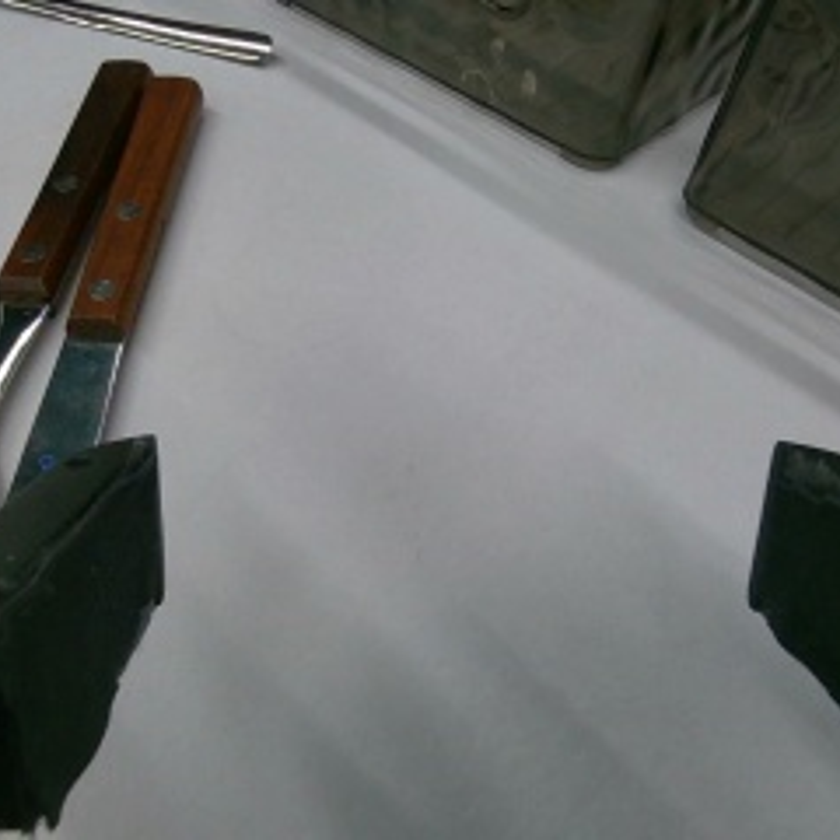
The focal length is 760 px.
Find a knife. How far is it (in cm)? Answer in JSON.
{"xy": [152, 166], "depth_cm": 19.5}
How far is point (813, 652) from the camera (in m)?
0.083
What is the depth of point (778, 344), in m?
0.177
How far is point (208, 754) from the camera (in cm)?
12.0
